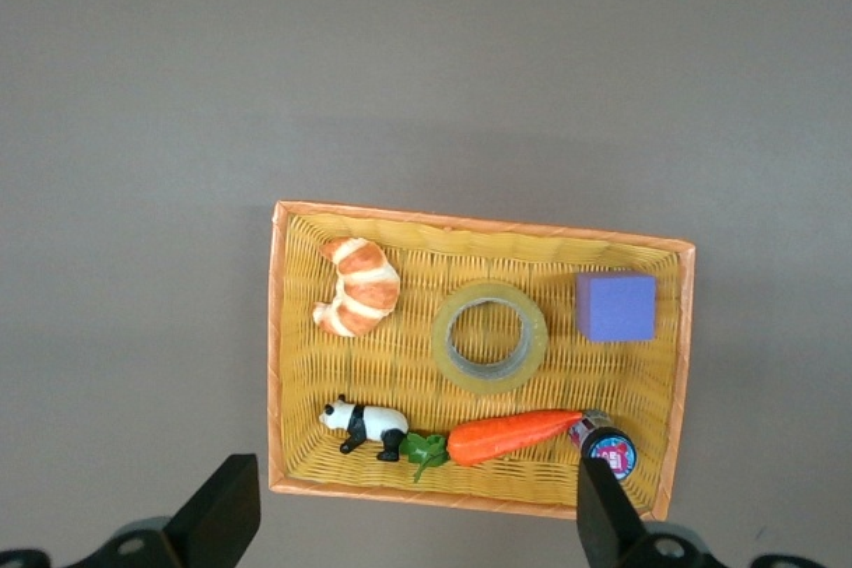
**Question:** If x runs from the photo's left edge rightward, is the tape's x minus the croissant's x positive?
**Answer:** yes

**Question:** From the camera's perspective, should a hand pushing the toy panda sideways toward the gripper start on its right or left side?
**Answer:** left

**Question:** Suppose the croissant was accidentally set down in the tape's spot. To return it, should it go right or left in this view?
**Answer:** left

**Question:** If the gripper visits the toy panda and then comes home, is the homeward part of the trip rightward as seen from the wrist camera?
**Answer:** yes

**Question:** If the image is read out row by row starting from the top, is the tape reached after the croissant?
**Answer:** yes

